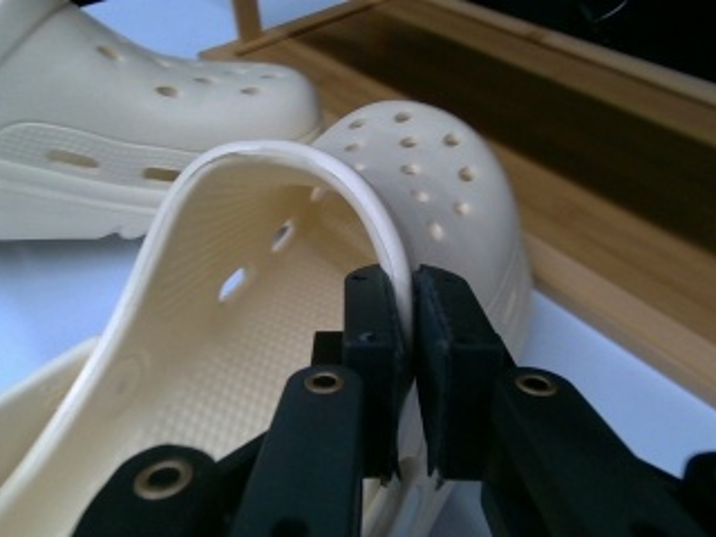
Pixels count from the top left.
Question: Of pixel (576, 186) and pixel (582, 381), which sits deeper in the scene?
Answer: pixel (576, 186)

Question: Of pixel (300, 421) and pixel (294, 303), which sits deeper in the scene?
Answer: pixel (294, 303)

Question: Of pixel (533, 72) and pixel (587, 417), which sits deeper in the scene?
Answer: pixel (533, 72)

